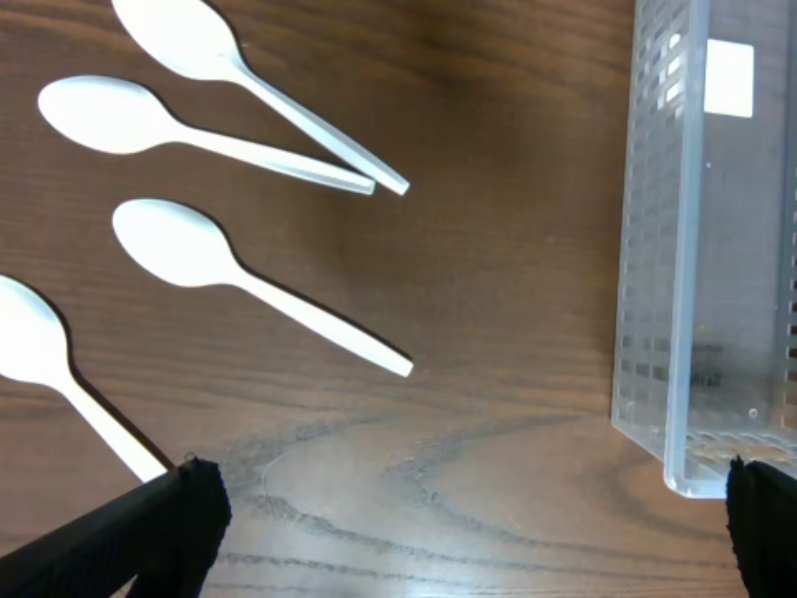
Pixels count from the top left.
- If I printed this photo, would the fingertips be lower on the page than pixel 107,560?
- No.
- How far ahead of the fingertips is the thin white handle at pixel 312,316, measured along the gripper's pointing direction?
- Around 0.178 metres forward.
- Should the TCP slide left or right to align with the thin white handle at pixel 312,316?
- Left, that's it.
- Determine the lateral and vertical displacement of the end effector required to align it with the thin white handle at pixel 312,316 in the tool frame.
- Move 0.082 metres left and 0.059 metres down.
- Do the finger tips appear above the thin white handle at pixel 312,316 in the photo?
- No.
